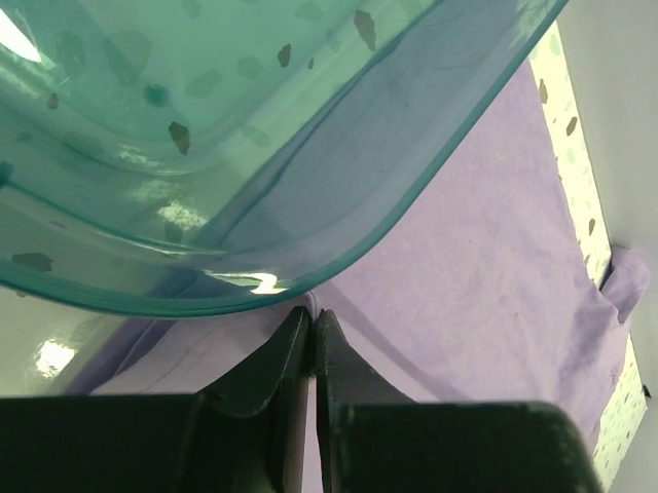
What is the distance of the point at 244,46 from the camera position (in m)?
0.17

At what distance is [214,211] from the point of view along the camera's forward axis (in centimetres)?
17.3

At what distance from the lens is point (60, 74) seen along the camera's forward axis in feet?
0.43

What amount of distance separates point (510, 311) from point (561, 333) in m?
0.12

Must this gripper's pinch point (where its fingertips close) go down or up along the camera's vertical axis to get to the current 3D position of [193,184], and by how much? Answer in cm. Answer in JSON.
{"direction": "up", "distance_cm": 5.2}

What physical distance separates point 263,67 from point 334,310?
0.13m

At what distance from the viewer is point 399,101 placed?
0.21 m

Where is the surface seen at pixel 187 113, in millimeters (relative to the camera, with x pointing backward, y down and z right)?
(-158, -54, -59)

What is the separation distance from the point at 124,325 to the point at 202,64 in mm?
109

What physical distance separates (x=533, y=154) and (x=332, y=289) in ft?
0.69

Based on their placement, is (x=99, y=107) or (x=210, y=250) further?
(x=210, y=250)

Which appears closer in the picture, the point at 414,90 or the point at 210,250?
the point at 210,250

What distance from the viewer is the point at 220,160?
0.17m

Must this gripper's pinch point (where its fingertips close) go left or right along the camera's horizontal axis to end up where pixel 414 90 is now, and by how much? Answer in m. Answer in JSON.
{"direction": "right", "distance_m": 0.050}

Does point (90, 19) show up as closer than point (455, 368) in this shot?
Yes

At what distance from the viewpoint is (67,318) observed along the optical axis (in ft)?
0.49

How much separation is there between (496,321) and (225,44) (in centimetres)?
29.3

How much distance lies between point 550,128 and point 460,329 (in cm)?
18.2

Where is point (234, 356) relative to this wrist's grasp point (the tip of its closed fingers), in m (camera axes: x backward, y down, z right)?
(-0.044, 0.027, -0.040)

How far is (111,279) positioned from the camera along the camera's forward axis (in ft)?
0.48

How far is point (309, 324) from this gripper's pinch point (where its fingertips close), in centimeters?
1.8

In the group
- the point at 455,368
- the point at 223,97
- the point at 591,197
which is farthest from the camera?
the point at 591,197

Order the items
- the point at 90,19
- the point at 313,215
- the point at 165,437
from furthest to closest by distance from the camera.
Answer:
the point at 313,215 > the point at 90,19 > the point at 165,437

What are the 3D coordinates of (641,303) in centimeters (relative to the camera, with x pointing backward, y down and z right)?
(-56.8, 7.7, 43.8)

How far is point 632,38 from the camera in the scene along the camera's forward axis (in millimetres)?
311

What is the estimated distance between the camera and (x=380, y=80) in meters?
0.21

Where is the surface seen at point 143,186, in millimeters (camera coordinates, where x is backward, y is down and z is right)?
(-154, -25, -74)
